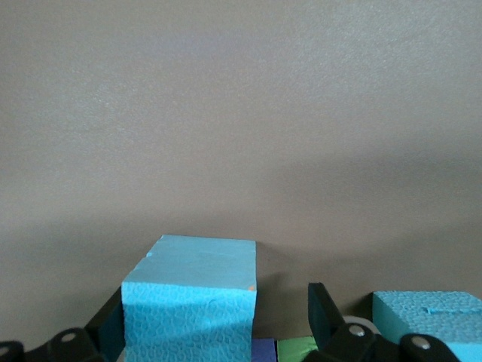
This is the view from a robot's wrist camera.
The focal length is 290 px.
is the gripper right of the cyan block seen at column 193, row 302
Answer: yes
